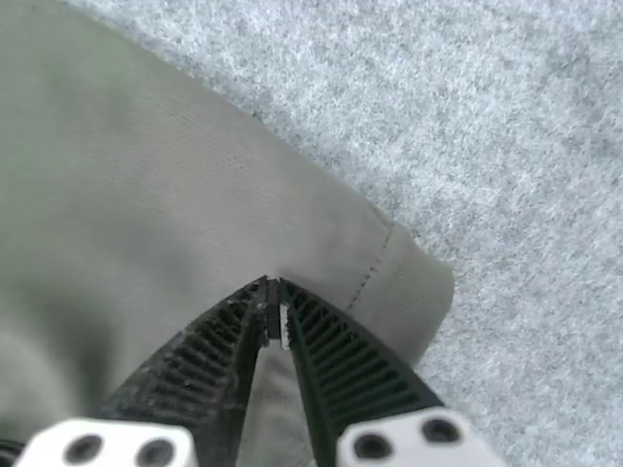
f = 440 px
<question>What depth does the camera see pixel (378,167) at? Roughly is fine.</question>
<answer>6 in.</answer>
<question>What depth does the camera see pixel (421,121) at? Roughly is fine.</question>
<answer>6 in.</answer>
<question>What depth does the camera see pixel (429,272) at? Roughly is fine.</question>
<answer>6 in.</answer>
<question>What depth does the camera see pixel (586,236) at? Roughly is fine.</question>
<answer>6 in.</answer>
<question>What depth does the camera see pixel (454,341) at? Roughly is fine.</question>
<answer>6 in.</answer>
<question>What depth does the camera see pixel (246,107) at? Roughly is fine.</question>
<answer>6 in.</answer>
